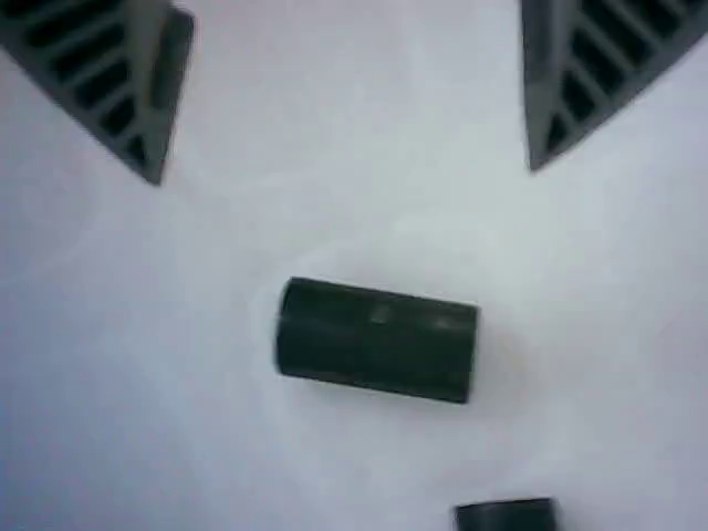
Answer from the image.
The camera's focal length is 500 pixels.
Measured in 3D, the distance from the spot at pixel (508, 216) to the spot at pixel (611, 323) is 65 mm.
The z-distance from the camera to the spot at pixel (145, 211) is 201 mm.
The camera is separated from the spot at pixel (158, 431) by 227 mm.
